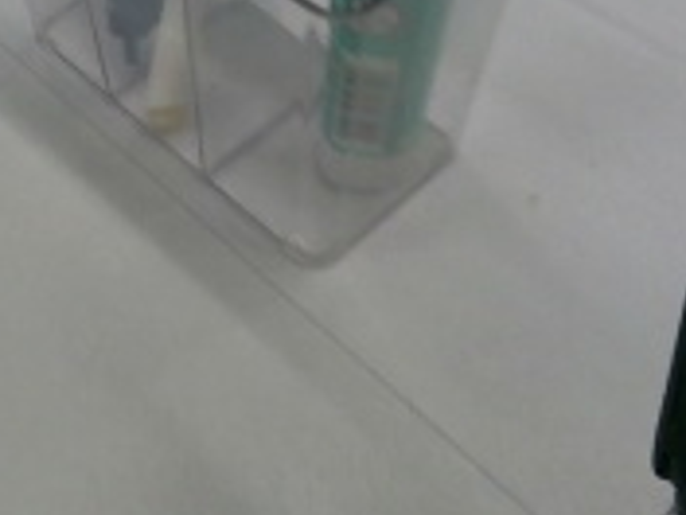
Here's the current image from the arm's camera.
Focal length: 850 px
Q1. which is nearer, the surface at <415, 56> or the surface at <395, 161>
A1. the surface at <415, 56>

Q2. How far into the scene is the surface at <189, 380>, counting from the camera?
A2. 20.3 cm

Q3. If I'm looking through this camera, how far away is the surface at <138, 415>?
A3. 19.7 cm

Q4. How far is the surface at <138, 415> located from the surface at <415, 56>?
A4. 10.2 cm

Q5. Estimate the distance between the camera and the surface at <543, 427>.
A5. 20.6 cm

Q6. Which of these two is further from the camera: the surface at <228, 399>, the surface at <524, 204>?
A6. the surface at <524, 204>

